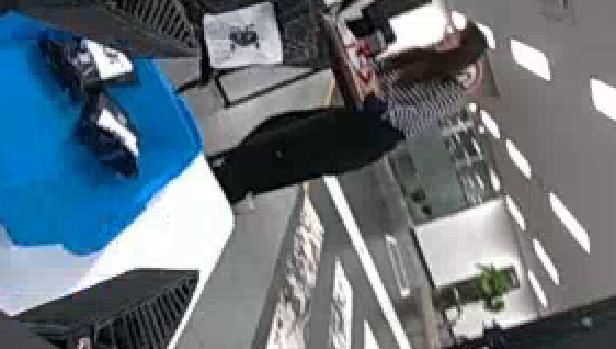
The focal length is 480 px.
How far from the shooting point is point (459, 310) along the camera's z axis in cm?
771.3

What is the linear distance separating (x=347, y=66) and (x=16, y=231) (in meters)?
1.502

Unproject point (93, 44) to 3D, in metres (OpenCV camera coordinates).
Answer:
(-0.247, -0.151, 0.577)

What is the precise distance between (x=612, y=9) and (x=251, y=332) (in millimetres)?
3288

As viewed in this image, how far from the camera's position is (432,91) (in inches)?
77.98

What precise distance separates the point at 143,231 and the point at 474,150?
25.276 feet

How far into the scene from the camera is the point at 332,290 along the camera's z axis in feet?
13.038

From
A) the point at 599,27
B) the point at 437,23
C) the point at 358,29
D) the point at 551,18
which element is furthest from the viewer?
the point at 437,23

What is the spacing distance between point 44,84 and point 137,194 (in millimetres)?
159

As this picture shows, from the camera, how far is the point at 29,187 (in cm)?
40.2

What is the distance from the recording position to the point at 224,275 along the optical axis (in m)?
2.416

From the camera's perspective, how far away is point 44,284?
47.1 centimetres

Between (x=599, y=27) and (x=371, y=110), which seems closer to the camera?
(x=371, y=110)

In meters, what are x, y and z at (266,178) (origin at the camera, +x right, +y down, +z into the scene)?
(-0.178, 0.018, 2.156)

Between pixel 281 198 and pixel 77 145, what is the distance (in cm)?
307.6

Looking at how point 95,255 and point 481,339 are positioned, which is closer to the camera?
point 95,255

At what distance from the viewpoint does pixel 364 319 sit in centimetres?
464.5

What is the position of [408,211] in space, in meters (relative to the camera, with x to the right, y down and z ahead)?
(1.742, 0.638, 8.069)

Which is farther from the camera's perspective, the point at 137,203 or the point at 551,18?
the point at 551,18

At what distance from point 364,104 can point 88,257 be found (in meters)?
1.511

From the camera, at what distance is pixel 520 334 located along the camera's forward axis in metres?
1.681

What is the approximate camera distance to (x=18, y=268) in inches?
17.81

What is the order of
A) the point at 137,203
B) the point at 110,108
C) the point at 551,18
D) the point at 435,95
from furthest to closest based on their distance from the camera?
the point at 551,18 > the point at 435,95 > the point at 110,108 > the point at 137,203
